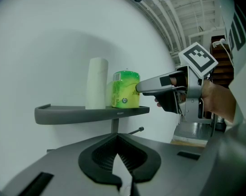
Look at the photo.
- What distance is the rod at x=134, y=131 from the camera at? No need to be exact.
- Depth: 22 centimetres.
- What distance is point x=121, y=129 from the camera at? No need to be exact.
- Depth: 26 centimetres.
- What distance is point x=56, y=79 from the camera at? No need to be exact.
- Depth: 12 centimetres.
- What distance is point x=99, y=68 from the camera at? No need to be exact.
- Depth: 12 centimetres.
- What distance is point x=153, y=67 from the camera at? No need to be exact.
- Depth: 46 centimetres.
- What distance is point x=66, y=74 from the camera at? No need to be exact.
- Depth: 14 centimetres.
